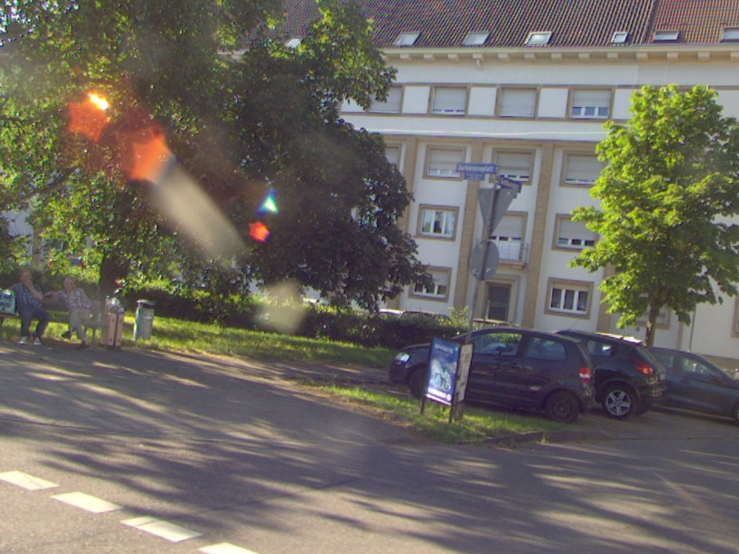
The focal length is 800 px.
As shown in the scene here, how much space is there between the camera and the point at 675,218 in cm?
2332

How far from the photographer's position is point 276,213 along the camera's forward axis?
1798 centimetres

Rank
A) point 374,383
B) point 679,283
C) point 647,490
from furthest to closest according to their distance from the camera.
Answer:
point 679,283, point 374,383, point 647,490

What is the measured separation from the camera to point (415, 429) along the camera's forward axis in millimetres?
11327

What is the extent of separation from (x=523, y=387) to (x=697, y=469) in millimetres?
3880

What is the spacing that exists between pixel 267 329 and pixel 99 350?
1358cm

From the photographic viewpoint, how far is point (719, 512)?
301 inches

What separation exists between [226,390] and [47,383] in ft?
8.31

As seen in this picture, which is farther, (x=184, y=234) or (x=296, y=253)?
(x=296, y=253)

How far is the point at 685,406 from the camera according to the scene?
18.1m

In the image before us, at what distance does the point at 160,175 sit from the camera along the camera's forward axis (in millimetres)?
17262

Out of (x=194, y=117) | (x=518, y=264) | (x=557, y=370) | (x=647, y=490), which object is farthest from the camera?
(x=518, y=264)

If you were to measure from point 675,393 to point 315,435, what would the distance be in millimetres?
11218

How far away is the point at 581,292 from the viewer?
131 ft

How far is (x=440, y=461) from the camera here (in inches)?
350

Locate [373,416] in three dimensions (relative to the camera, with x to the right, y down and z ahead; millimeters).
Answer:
(57, 1969, 11675)

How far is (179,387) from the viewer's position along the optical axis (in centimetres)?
1145

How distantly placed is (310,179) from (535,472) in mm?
10329

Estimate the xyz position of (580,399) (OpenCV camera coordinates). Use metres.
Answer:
(3.68, 2.05, 13.86)

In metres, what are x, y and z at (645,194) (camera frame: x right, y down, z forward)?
(8.80, -2.51, 25.62)

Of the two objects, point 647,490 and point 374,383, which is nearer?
point 647,490

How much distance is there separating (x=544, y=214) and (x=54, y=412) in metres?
33.9

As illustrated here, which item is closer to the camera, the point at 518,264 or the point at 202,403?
the point at 202,403
